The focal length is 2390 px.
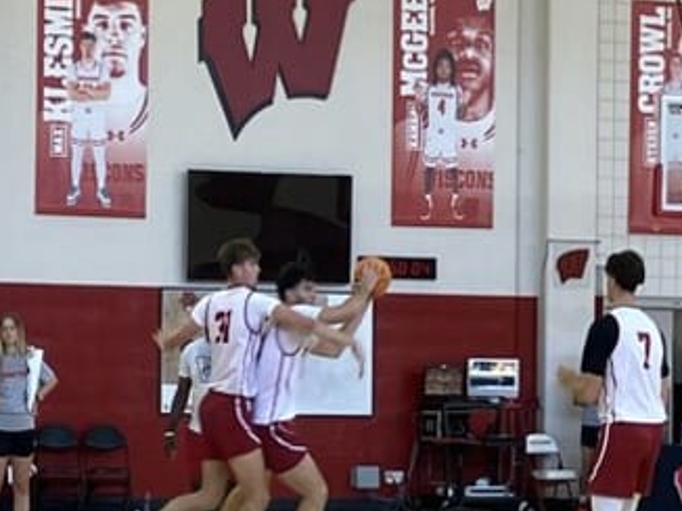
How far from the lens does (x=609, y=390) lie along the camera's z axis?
1223 centimetres

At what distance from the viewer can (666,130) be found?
71.5 ft

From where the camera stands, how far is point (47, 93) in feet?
78.1

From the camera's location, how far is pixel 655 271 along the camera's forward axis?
85.1ft

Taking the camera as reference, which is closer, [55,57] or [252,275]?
[252,275]

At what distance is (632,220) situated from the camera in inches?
1015

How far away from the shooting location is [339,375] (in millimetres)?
24772

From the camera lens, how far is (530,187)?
25.5m

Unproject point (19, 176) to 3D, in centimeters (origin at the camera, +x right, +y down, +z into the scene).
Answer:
(-318, -78, 2366)

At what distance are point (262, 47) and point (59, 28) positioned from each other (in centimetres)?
210

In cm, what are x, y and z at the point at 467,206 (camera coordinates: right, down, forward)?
(133, -52, 2516)

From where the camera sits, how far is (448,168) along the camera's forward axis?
2510 cm

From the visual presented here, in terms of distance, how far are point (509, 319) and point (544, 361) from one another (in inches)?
22.8

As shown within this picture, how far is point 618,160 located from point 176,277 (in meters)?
5.06

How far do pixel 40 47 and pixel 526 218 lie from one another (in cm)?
549

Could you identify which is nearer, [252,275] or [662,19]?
[252,275]

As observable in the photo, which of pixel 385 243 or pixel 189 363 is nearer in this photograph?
pixel 189 363

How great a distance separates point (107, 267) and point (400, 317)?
3175 millimetres

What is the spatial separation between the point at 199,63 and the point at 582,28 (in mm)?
4197

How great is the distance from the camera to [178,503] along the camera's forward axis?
13198 mm

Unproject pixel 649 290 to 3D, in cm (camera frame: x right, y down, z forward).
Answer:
(334, 37, 2591)
